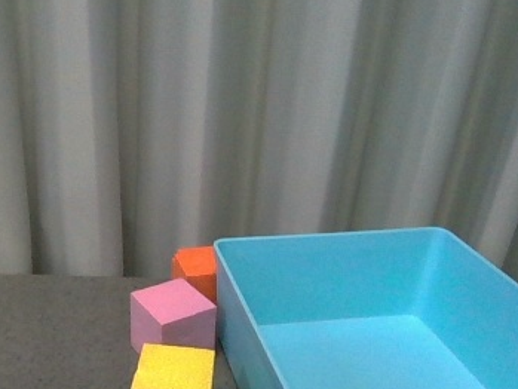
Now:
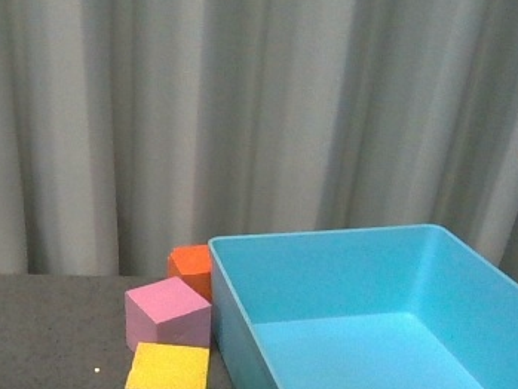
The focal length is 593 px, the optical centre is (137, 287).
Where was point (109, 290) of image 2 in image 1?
[113, 291]
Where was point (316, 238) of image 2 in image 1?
[321, 240]
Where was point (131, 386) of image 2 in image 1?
[136, 387]
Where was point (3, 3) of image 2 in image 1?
[10, 4]
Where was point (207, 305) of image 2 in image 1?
[212, 306]
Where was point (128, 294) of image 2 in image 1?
[133, 295]
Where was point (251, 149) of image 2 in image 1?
[256, 150]
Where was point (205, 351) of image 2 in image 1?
[210, 352]
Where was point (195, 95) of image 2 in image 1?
[200, 97]
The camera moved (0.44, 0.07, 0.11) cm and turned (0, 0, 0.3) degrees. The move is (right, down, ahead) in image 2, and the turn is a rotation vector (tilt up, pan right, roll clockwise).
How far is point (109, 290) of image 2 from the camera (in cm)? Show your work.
Same point in image 1: (113, 291)
Lens distortion: small
Corrected for the turn = (113, 291) rotated by (0, 0, -0.3) degrees = (113, 291)
Shift in x = 113 − 109 = 4 px, too small to triangulate
Depth by eye ≈ 67.8 cm
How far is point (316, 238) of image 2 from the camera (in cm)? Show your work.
Same point in image 1: (321, 240)
Lens distortion: small
Corrected for the turn = (321, 240) rotated by (0, 0, -0.3) degrees = (321, 239)
Shift in x = 321 − 316 = 5 px, too small to triangulate
Depth by eye ≈ 57.9 cm
